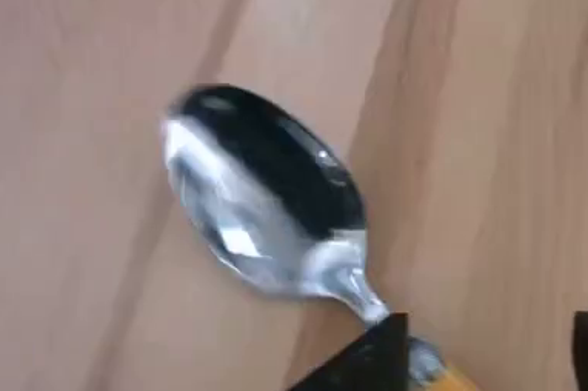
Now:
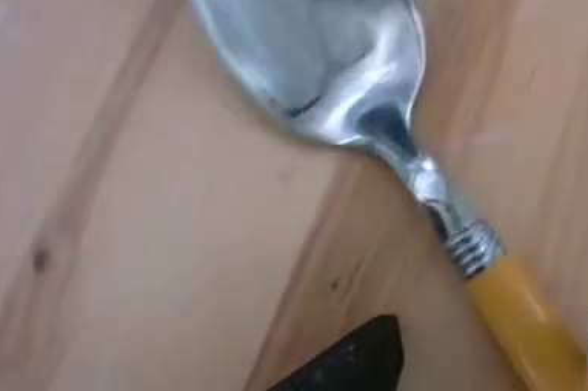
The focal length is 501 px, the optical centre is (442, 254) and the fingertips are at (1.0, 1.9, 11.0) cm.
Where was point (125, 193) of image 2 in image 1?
[142, 359]
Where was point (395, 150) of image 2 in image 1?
[350, 294]
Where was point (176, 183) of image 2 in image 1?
[182, 345]
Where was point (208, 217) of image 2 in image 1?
[210, 366]
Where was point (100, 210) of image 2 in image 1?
[124, 375]
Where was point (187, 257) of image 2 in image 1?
out of view
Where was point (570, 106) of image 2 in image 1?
[477, 235]
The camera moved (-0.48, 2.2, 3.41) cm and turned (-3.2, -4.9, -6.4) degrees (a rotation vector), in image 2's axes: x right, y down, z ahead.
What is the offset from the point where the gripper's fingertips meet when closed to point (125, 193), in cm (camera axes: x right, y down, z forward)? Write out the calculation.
In image 1: (142, 359)
Lens distortion: small
Corrected for the turn = (142, 359) rotated by (3.2, 4.9, 6.4) degrees = (192, 296)
Disparity in y = 296 - 193 = 103 px
Pixels from centre = 296 - 254 = 42 px
Depth = (focal length * move down - pixels from centre * move ahead) / disparity = (501 * 2.2 - 42 * 3.41) / 103 = (1102.2 - 143.22) / 103 = 958.98 / 103 = 9.3 cm
Right of the camera = (x - centre x) * depth / focal length = (125 - 442) * 9.3 / 501 = -5.9 cm
Down from the camera = (y - centre y) * depth / focal length = (193 - 254) * 9.3 / 501 = -1.1 cm
From the fingertips = (right, down, depth) - fingertips = (-5.9, -1.1, 9.3) - (1.0, 1.9, 11.0) = (-6.9, -3.0, -1.7) cm
Between the fingers? no
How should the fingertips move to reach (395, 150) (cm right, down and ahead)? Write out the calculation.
In image 1: (350, 294)
Lens distortion: small
Corrected for the turn = (350, 294) rotated by (3.2, 4.9, 6.4) degrees = (392, 258)
Disparity in y = 258 - 150 = 108 px
Pixels from centre = 258 - 254 = 4 px
Depth = (focal length * move down - pixels from centre * move ahead) / disparity = (501 * 2.2 - 4 * 3.41) / 108 = (1102.2 - 13.64) / 108 = 1088.56 / 108 = 10.1 cm
Right of the camera = (x - centre x) * depth / focal length = (395 - 442) * 10.1 / 501 = -0.9 cm
Down from the camera = (y - centre y) * depth / focal length = (150 - 254) * 10.1 / 501 = -2.1 cm
From the fingertips = (right, down, depth) - fingertips = (-0.9, -2.1, 10.1) - (1.0, 1.9, 11.0) = (-1.9, -4.0, -0.9) cm
Between the fingers? no
